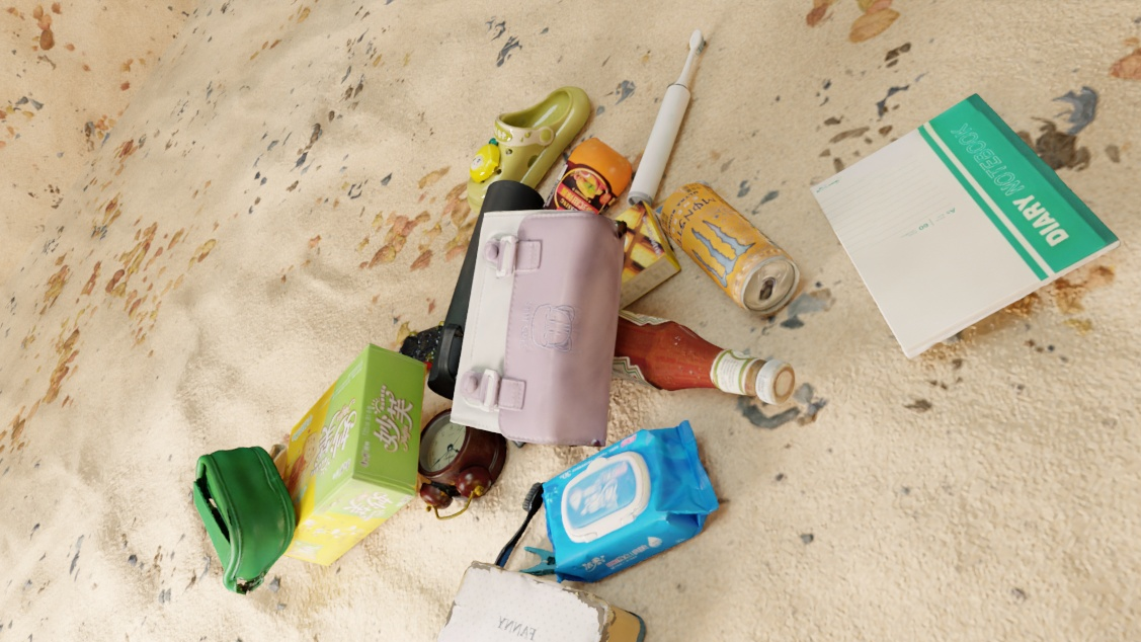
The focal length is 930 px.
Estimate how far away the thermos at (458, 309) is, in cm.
98.8
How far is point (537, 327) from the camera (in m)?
0.765
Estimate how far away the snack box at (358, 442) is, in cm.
96.7
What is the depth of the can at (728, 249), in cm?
81.4
